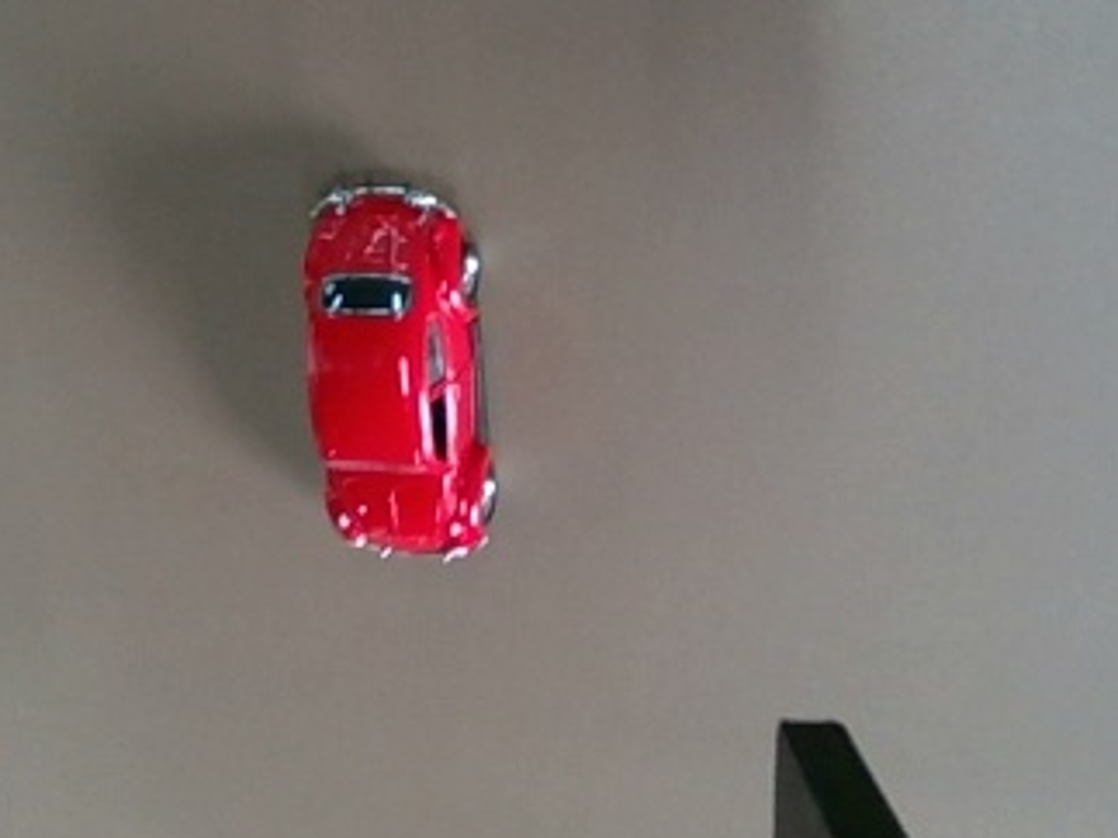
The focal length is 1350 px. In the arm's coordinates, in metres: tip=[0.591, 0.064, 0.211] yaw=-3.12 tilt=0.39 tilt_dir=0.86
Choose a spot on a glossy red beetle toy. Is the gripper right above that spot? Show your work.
Glossy red beetle toy: pixel (392, 261)
Spot straight below the gripper: (635, 190)
Error right in the picture: about -0.059 m
Error up in the picture: about -0.016 m
Picture right, in the arm's axes = (cos(yaw), sin(yaw)) = (cos(-3.12), sin(-3.12)) = (-1.000, -0.022)
Picture up, in the arm's axes = (-sin(yaw), cos(yaw)) = (0.022, -1.000)
Move = error right * picture right + error up * picture up = -0.059 * (-1.000, -0.022) + (-0.016) * (0.022, -1.000) = (0.059, 0.017) m
New position = tip + move = (0.591, 0.064) + (0.059, 0.017) = (0.650, 0.081) m
Distance to move = sqrt(0.059^2 + 0.017^2) = 0.061 m
Lined up (within 0.02 m)? 0.061 >= 0.02, so no
